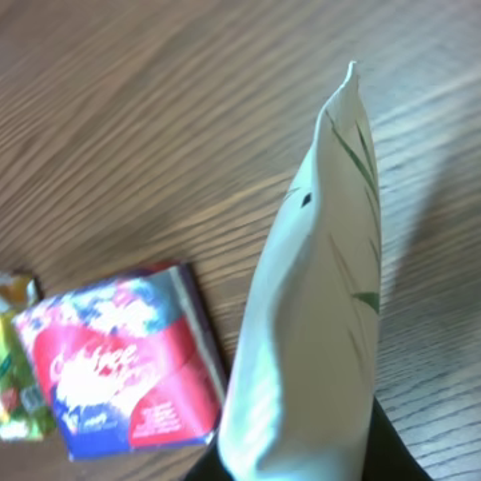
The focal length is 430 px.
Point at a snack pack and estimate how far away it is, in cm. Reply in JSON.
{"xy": [118, 341], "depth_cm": 28.1}
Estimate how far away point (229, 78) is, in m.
0.295
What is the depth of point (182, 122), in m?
0.311
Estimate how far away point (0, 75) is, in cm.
35.3
